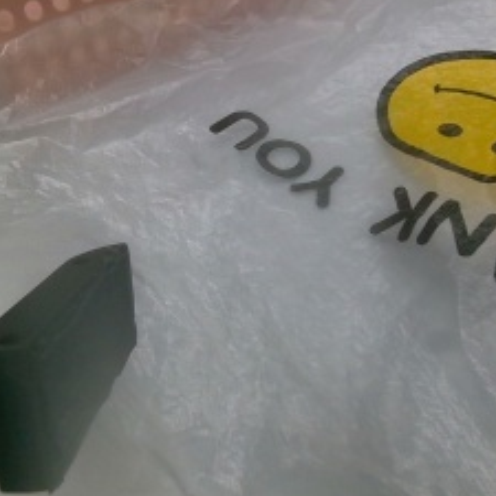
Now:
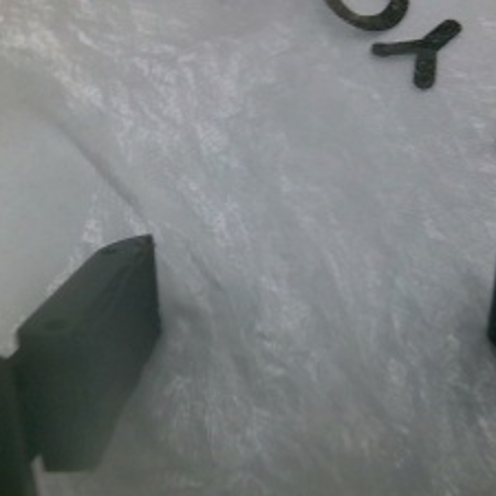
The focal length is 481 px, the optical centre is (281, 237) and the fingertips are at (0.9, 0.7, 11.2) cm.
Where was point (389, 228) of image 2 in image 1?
[306, 286]
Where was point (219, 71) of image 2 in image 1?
[199, 210]
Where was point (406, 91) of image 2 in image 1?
[312, 209]
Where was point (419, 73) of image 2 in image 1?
[320, 198]
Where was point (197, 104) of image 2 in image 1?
[187, 229]
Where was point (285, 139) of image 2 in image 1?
[241, 244]
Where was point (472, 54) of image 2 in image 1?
[350, 184]
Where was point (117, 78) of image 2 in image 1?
[139, 218]
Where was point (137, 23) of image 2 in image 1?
[149, 186]
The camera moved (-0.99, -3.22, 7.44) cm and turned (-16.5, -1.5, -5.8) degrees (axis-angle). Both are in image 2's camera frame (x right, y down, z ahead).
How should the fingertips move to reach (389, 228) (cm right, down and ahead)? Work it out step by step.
Match in image 1: (306, 286)
Lens distortion: small
Without the rotation = (306, 286) rotated by (16.5, 1.5, 5.8) degrees = (321, 149)
Shift in y = 149 − 228 = -79 px
Pixels from centre = 149 − 237 = -88 px
Depth = (focal length × move down − pixels from centre × move ahead) ÷ shift = (481 × (-3.22) − (-88) × 7.44) ÷ (-79) = (-1548.82 − (-654.72)) ÷ (-79) = -894.1 ÷ (-79) = 11.3 cm
Right of the camera = (x − centre x) × depth ÷ focal length = (389 − 281) × 11.3 ÷ 481 = 2.5 cm
Down from the camera = (y − centre y) × depth ÷ focal length = (228 − 237) × 11.3 ÷ 481 = -0.2 cm
Offset = (right, down, depth) − fingertips = (2.5, -0.2, 11.3) − (0.9, 0.7, 11.2) = (1.6, -0.9, 0.1) cm
Would the fingertips close on that exact spot? yes
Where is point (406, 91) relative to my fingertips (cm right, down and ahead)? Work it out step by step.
Match in image 1: (312, 209)
Lens distortion: small
Without the rotation = (312, 209) rotated by (16.5, 1.5, 5.8) degrees = (337, 68)
Shift in x = 337 − 406 = -69 px
Pixels from centre = 337 − 281 = 56 px
Depth = (focal length × move right − pixels from centre × move ahead) ÷ shift = (481 × (-0.99) − 56 × 7.44) ÷ (-69) = (-476.19 − 416.64) ÷ (-69) = -892.83 ÷ (-69) = 12.9 cm
Right of the camera = (x − centre x) × depth ÷ focal length = (406 − 281) × 12.9 ÷ 481 = 3.4 cm
Down from the camera = (y − centre y) × depth ÷ focal length = (91 − 237) × 12.9 ÷ 481 = -3.9 cm
Offset = (right, down, depth) − fingertips = (3.4, -3.9, 12.9) − (0.9, 0.7, 11.2) = (2.5, -4.6, 1.7) cm
Would the fingertips close on that exact spot? no
